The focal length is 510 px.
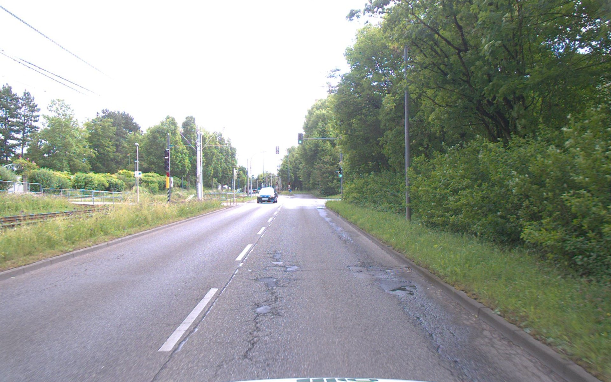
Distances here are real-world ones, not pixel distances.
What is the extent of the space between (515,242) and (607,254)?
3651 mm

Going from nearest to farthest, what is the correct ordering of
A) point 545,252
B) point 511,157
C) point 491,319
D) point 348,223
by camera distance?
point 491,319, point 545,252, point 511,157, point 348,223

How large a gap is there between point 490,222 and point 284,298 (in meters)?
5.24

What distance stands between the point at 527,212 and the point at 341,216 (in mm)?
16367

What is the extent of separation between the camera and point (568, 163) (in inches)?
315

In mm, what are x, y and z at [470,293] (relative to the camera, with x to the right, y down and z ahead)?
(2201, 1382, 7051)

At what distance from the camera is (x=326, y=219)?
81.8 ft

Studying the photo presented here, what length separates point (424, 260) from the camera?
31.3ft

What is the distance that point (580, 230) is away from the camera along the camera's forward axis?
25.1 feet

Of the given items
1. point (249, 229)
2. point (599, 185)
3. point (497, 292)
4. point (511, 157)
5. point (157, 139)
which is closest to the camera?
point (497, 292)

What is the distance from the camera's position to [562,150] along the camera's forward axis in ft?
26.6

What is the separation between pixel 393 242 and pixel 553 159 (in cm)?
521

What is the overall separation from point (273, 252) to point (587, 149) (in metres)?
7.21

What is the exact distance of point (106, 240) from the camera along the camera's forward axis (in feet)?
44.0

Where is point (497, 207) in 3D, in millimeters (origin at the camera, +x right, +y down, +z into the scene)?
(4060, 411, 11177)

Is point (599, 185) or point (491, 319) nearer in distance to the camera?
point (491, 319)

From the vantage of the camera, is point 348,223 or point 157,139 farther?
point 157,139

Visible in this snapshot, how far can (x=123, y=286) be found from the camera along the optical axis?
26.3 feet

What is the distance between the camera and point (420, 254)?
1003 cm

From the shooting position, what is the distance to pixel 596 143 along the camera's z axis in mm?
8634

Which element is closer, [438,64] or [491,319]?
[491,319]

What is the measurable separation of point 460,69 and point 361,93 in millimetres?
12824

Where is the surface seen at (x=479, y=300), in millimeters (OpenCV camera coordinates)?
(2171, 1373, 6605)
